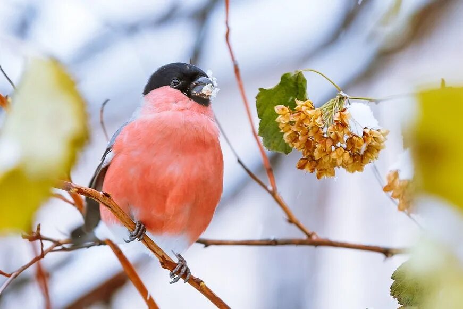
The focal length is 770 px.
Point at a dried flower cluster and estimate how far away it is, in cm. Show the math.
Location: (328, 137)
Edge pixels: (277, 117), (377, 157)
Apparent size = sqrt((377 - 277)^2 + (157 - 117)^2) = 108 px
True size ≈ 4.9 cm
Depth = focal length * true size / apparent size = 770 * 4.9 / 108 = 34.9 cm
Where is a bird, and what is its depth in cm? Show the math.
Location: (162, 166)
Edge pixels: (140, 239), (194, 65)
Apparent size = sqrt((194 - 140)^2 + (239 - 65)^2) = 182 px
True size ≈ 9.9 cm
Depth = focal length * true size / apparent size = 770 * 9.9 / 182 = 41.9 cm
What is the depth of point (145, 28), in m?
0.564
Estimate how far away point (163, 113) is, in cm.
42.6
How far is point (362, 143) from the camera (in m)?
0.346
